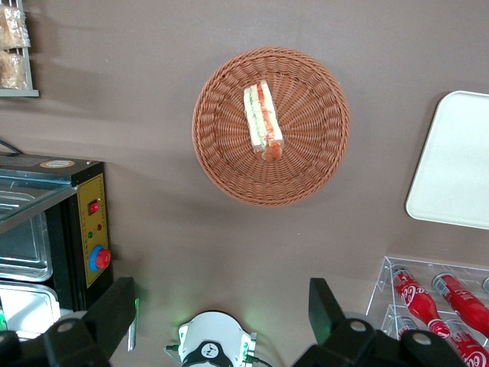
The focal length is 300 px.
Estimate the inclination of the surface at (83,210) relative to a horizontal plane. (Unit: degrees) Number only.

89

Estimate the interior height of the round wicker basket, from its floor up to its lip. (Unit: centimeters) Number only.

5

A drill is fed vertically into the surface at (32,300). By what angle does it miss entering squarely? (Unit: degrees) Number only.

5

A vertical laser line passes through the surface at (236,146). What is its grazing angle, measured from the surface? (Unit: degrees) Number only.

88

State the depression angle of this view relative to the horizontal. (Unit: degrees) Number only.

72

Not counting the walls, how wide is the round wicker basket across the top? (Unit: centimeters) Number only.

27

